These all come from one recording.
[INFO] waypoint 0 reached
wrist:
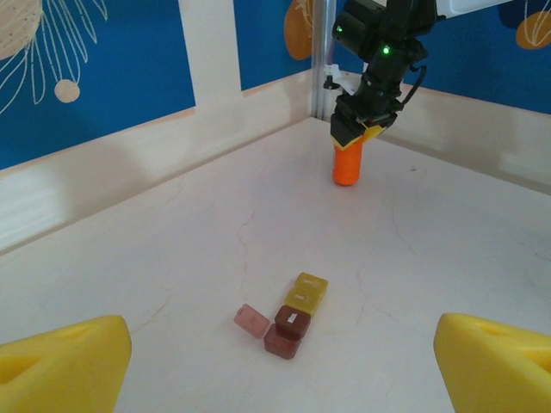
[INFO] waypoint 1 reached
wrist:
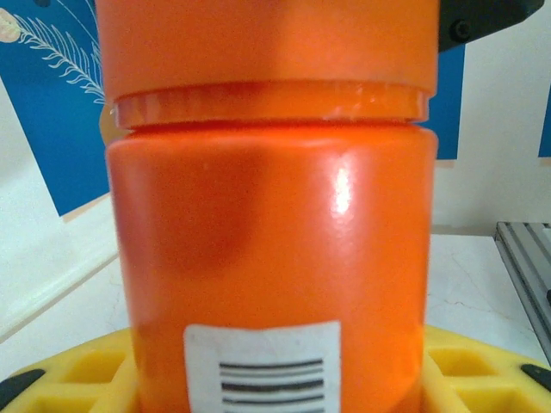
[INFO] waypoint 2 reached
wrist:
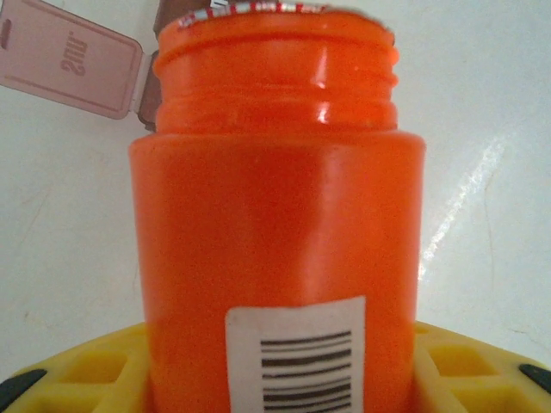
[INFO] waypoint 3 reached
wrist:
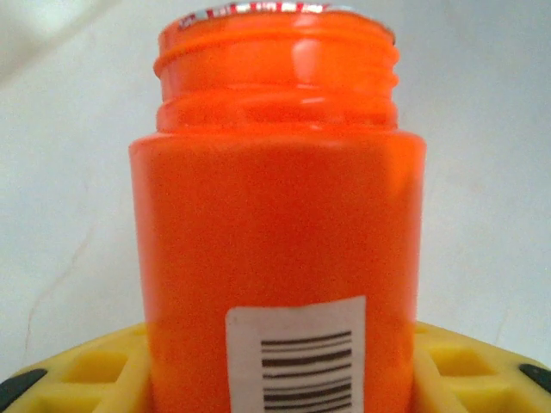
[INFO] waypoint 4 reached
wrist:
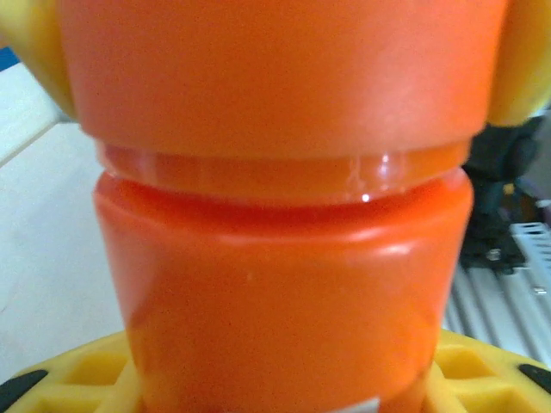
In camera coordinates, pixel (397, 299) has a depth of 5 cm.
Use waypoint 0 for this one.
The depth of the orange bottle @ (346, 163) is 64 cm.
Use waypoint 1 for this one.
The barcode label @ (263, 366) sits 5 cm from the camera.
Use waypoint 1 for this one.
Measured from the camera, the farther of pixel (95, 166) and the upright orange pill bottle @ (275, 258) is pixel (95, 166).
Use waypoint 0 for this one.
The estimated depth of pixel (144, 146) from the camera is 67 cm.
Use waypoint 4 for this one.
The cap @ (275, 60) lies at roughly 4 cm from the camera.
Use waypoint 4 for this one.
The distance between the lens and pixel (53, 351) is 33 cm.
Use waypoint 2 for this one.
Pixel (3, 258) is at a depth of 14 cm.
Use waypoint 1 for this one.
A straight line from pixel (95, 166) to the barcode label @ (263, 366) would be 73 cm long.
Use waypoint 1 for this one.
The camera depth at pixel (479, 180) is 61 cm.
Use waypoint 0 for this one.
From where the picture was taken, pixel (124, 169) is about 66 cm away.
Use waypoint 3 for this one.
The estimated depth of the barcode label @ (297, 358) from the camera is 5 cm.
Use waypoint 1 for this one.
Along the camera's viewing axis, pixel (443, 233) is 67 cm out.
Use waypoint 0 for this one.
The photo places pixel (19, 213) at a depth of 55 cm.
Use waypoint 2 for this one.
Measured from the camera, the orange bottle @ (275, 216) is 5 cm away.
